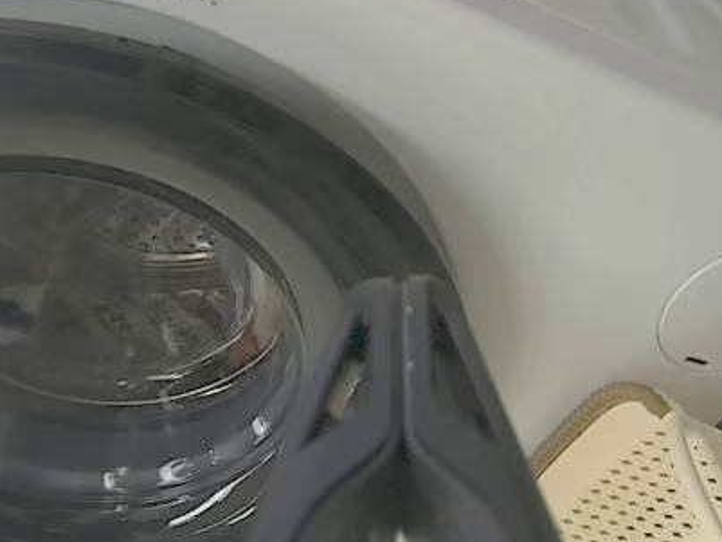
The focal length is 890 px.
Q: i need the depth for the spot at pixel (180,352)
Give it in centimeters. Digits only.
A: 59.6
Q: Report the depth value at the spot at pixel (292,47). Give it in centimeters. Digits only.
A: 41.2
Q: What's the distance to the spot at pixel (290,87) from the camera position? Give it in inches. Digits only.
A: 15.9
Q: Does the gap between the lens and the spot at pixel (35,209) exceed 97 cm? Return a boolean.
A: False
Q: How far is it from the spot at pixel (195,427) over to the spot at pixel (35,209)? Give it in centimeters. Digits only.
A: 20.4
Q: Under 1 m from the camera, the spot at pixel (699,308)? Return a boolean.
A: True
